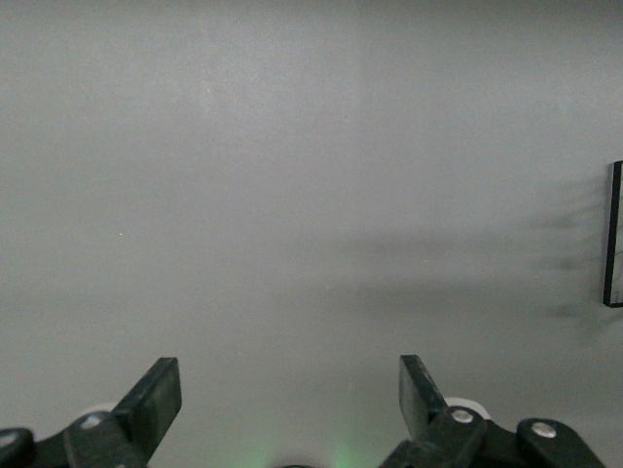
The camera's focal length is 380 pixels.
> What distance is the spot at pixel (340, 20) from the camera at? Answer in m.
The distance between the lens and the spot at pixel (340, 20) is 0.497 m.
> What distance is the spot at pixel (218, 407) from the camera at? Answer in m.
The distance between the lens and the spot at pixel (218, 407) is 0.645 m.
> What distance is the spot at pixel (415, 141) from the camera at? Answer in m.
The distance between the lens and the spot at pixel (415, 141) is 0.534 m.
